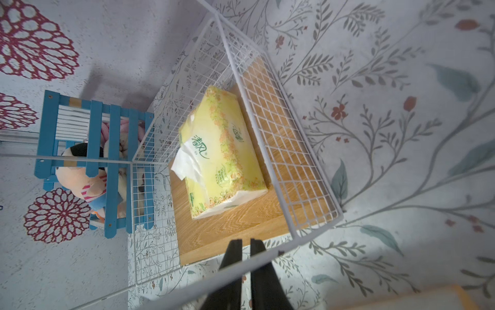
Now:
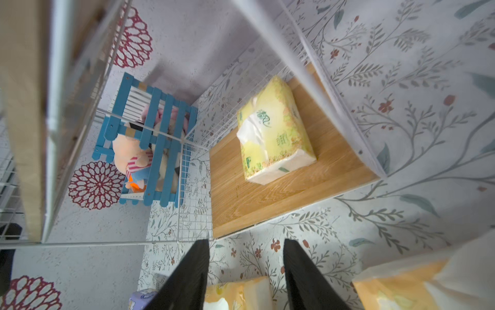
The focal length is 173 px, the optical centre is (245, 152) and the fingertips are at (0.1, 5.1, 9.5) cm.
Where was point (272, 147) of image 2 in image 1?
[212, 185]
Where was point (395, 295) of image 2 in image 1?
out of view
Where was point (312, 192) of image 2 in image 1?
[267, 227]
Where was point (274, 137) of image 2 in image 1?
[212, 173]
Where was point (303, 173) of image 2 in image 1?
[256, 203]
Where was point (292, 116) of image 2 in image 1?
[232, 142]
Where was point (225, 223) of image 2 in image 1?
[190, 251]
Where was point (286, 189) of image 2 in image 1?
[242, 220]
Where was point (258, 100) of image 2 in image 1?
[195, 120]
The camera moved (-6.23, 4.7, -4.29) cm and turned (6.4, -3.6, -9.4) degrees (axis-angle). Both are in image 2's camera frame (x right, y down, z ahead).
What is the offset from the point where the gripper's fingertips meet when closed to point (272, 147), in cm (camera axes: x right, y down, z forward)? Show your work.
Same point in image 1: (212, 185)
Lens distortion: small
Corrected for the turn = (212, 185) rotated by (-6.4, 3.6, 9.4) degrees = (216, 200)
Shift in x = 216 - 272 = -56 px
Pixels from centre = 216 - 245 = -29 px
Depth = (focal length * move right - pixels from centre * move ahead) / shift = (173 * (-6.23) - (-29) * (-4.29)) / (-56) = (-1077.79 - 124.41) / (-56) = -1202.2 / (-56) = 21.5 cm
Right of the camera = (x - centre x) * depth / focal length = (272 - 245) * 21.5 / 173 = 3.4 cm
Down from the camera = (y - centre y) * depth / focal length = (147 - 152) * 21.5 / 173 = -0.6 cm
Offset = (right, down, depth) - fingertips = (3.4, -0.6, 21.5) - (0.1, 5.1, 9.5) = (3.3, -5.7, 12.0) cm
Would closing now pinch that exact spot? no
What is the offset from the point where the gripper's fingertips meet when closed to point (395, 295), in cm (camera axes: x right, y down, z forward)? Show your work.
Same point in image 1: out of view, so can't triangulate
Depth: about 11.8 cm
Right of the camera: about 10.2 cm
Down from the camera: about 9.1 cm
Offset = (right, down, depth) - fingertips = (10.2, 9.1, 11.8) - (0.1, 5.1, 9.5) = (10.1, 4.0, 2.3) cm
Would closing now pinch that exact spot? no
